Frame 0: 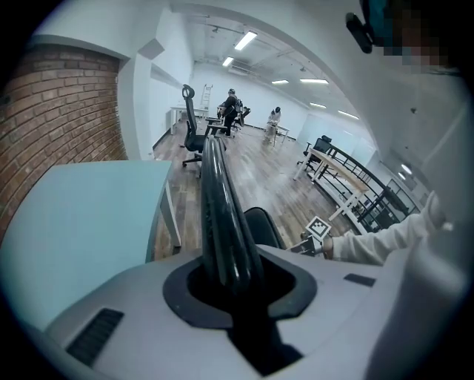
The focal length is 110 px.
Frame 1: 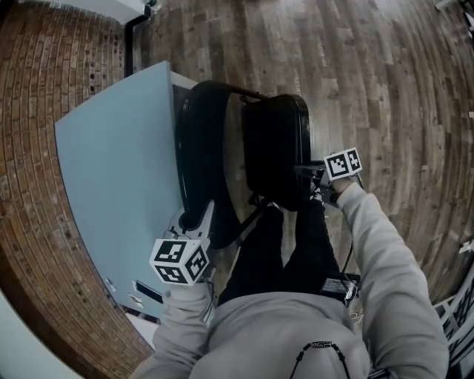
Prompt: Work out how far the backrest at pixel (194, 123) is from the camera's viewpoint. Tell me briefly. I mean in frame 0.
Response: 4.2ft.

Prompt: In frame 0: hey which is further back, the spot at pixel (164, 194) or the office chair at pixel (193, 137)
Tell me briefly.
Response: Looks like the office chair at pixel (193, 137).

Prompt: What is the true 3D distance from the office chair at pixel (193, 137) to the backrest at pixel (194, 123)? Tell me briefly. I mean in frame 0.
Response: 0.7ft or so.

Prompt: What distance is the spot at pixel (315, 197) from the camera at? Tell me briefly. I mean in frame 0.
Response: Close to 6.7ft.

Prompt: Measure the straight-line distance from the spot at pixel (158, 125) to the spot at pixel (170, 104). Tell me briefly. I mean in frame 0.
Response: roughly 3.8ft

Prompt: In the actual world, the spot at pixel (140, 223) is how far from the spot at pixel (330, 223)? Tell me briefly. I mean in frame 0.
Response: ~7.7ft

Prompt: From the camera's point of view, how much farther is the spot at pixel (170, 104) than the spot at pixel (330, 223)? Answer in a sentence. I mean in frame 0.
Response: The spot at pixel (170, 104) is 3.3ft farther back.

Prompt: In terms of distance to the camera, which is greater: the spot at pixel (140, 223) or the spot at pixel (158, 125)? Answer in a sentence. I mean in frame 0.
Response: The farther one is the spot at pixel (158, 125).

